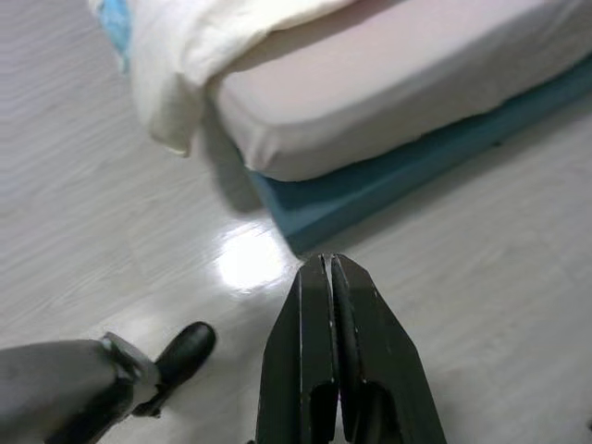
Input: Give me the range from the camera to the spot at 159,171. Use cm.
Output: I'd say 84.0 cm.
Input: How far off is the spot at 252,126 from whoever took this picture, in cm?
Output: Maybe 42.2 cm.
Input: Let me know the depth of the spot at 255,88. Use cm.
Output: That's 40.8 cm.
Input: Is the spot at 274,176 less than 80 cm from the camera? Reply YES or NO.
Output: YES
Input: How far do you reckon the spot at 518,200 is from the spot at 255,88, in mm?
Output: approx 669 mm
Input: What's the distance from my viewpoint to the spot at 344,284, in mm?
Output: Estimated at 86 mm.
